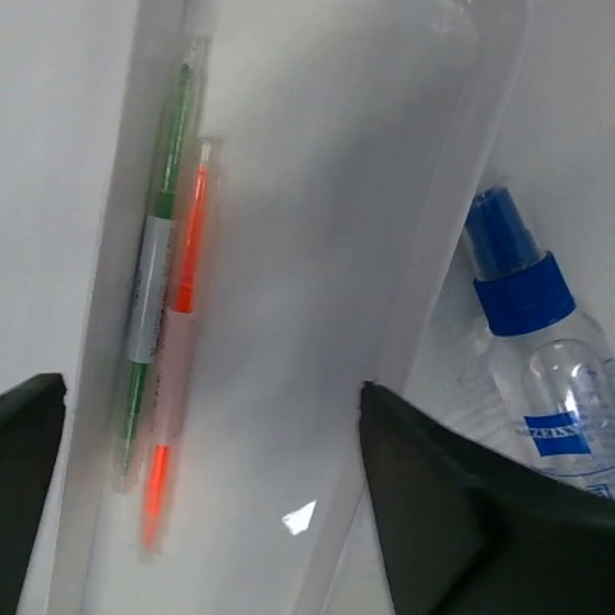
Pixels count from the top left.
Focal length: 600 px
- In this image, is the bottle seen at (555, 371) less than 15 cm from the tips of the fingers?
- yes
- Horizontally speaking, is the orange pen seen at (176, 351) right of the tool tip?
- no
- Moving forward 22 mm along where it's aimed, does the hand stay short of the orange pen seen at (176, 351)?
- yes
